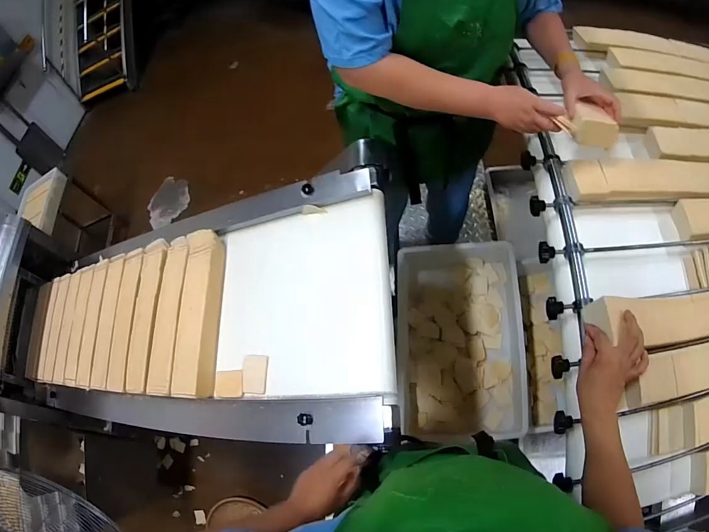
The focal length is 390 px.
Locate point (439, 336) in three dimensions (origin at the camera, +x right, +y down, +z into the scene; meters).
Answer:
(0.294, 0.243, 1.298)

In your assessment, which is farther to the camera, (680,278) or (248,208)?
(248,208)

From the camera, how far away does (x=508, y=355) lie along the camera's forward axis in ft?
4.03

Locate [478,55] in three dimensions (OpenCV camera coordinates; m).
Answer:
(0.230, -0.389, 0.613)

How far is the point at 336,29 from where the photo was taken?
20.80 inches

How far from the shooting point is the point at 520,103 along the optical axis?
551mm

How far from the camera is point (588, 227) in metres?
0.59

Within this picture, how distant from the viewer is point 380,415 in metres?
0.61

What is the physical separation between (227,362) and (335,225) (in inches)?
14.33

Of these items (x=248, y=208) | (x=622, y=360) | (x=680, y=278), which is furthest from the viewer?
(x=248, y=208)

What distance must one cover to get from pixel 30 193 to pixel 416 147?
242.8 centimetres

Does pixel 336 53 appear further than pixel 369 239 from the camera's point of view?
No

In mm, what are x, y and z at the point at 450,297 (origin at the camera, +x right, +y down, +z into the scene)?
(333, 110, 1310)

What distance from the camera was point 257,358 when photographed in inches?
28.68

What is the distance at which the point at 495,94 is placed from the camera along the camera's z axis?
0.57 m

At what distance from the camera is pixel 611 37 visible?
709 mm

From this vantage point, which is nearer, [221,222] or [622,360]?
[622,360]

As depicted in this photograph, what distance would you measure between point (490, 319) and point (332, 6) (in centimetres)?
112.0

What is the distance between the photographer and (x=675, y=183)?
0.55m

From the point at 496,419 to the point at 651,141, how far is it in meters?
0.97

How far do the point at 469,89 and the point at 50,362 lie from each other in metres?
1.39

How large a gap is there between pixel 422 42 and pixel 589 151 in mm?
396

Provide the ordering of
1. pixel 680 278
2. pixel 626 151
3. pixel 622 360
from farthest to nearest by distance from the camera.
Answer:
1. pixel 626 151
2. pixel 680 278
3. pixel 622 360
